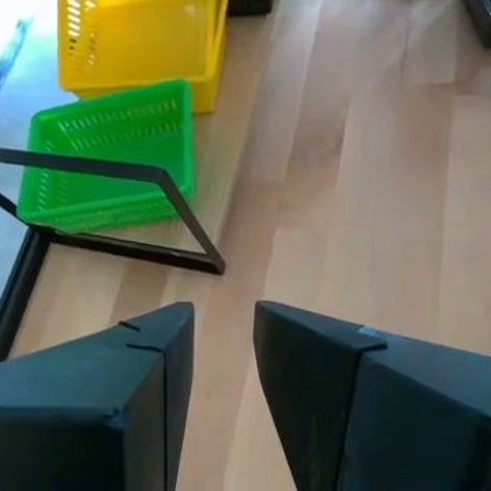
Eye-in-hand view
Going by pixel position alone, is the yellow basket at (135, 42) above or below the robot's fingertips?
above
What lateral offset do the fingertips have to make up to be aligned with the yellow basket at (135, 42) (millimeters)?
left 65 millimeters
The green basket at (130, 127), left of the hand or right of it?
left
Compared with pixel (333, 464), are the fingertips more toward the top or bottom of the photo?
top
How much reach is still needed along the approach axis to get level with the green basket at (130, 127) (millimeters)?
about 353 millimeters
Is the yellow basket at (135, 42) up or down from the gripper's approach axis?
up
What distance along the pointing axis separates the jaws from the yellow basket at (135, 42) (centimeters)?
about 43.2 centimeters
